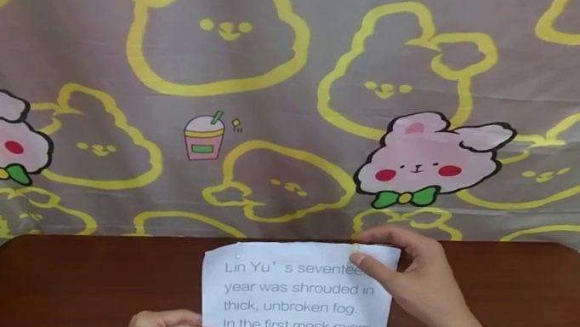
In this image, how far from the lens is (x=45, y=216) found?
642 millimetres

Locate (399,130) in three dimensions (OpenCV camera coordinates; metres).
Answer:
(0.144, -0.046, 0.559)

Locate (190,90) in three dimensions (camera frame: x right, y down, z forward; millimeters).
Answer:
(-121, -97, 492)

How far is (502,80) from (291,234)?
39.1cm

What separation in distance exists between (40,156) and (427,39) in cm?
53.1

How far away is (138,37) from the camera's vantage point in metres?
0.44

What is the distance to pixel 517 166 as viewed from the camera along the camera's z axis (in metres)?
0.59

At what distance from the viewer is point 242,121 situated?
0.54m

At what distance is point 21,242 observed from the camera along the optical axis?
0.66 metres

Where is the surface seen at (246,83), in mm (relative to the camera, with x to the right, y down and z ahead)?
(-54, -104, 493)

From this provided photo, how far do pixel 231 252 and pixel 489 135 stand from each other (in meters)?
0.38

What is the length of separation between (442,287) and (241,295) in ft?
0.68

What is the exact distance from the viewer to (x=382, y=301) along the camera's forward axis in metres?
0.44

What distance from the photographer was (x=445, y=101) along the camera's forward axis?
525 millimetres

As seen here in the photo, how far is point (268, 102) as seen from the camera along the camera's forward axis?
0.51 m

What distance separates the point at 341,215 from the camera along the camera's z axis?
2.222 ft

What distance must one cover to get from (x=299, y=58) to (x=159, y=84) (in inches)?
6.56

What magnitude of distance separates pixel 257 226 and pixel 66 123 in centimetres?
34.2
